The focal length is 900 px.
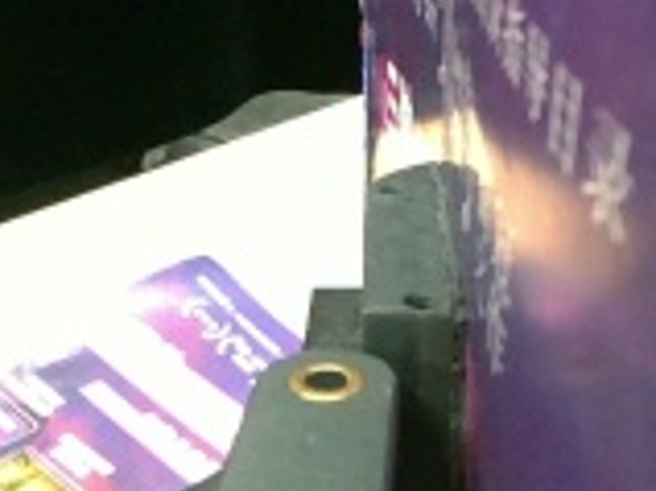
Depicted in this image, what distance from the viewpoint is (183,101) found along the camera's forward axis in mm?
1751

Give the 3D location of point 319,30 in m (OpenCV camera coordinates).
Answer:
(-0.014, -0.445, 1.836)

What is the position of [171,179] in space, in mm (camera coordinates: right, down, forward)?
(-105, -46, 620)

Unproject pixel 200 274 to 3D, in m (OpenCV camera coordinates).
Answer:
(-0.064, 0.014, 0.465)

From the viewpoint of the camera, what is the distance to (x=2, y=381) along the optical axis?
0.41 metres

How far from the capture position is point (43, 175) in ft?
5.43

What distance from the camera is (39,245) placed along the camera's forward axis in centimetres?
55.7

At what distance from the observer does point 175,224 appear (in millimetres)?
569

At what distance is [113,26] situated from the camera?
5.190 feet

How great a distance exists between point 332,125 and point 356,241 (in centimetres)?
17.1

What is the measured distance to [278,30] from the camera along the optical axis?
1.79m

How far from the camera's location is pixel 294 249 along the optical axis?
53.5cm

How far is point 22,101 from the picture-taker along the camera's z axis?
5.094 feet
